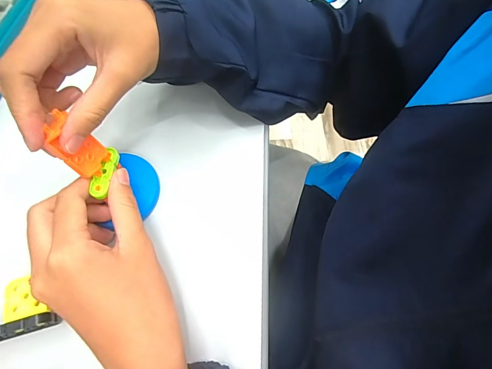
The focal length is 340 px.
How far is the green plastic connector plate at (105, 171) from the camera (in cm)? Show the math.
Endpoints: (113, 148), (95, 199)
True size ≈ 3.8 cm
Apparent size = √((113 - 95)² + (199 - 148)²) = 54 px
Distance = focal length × true size / apparent size = 340 × 3.8 / 54 = 23.9 cm
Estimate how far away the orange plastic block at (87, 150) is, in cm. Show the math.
Endpoints: (45, 122), (100, 170)
True size ≈ 4.7 cm
Apparent size = √((100 - 45)² + (170 - 122)²) = 73 px
Distance = focal length × true size / apparent size = 340 × 4.7 / 73 = 21.9 cm
